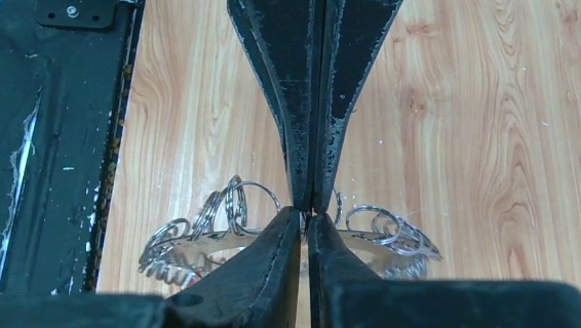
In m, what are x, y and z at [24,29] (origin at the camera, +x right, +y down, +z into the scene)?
(-0.249, -0.127, 0.430)

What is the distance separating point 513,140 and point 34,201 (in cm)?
44.0

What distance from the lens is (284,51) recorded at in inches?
4.21

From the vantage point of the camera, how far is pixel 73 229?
376 millimetres

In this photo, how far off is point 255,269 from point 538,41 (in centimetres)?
48.8

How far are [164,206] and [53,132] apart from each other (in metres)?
0.120

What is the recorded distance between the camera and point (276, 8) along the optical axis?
9.9 cm

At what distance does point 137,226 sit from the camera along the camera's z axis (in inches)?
14.92

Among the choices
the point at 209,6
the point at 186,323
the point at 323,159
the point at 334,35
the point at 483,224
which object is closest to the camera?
the point at 186,323

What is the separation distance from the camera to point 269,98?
0.152m

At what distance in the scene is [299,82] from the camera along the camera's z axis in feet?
0.369

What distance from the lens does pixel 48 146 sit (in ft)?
1.302

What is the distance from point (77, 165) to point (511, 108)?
1.365ft

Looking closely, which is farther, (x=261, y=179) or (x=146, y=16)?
(x=146, y=16)

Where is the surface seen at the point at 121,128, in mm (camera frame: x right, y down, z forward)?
(-153, -32, 414)

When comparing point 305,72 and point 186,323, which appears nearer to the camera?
point 186,323

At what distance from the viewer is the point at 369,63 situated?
0.111 metres

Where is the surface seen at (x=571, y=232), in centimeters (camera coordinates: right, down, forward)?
(26.5, 6.4, 39.5)

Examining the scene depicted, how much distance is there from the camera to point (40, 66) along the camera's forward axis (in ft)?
1.375

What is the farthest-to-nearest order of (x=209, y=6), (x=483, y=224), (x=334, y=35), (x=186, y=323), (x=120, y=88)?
1. (x=209, y=6)
2. (x=120, y=88)
3. (x=483, y=224)
4. (x=334, y=35)
5. (x=186, y=323)

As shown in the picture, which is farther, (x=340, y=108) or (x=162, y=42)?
(x=162, y=42)

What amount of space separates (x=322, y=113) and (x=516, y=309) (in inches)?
3.62

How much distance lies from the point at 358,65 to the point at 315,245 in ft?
0.154
